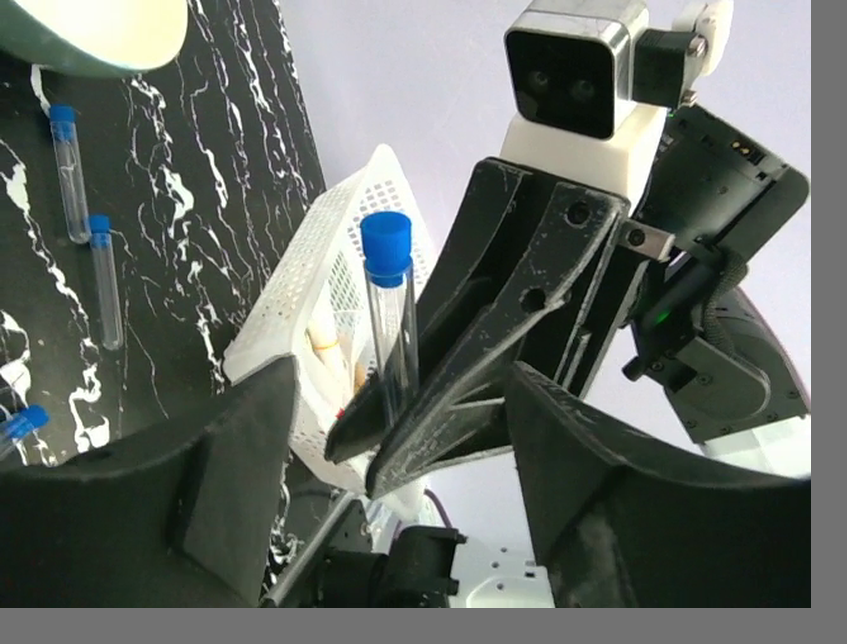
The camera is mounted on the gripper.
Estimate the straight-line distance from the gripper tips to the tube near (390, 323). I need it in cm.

about 2.1 centimetres

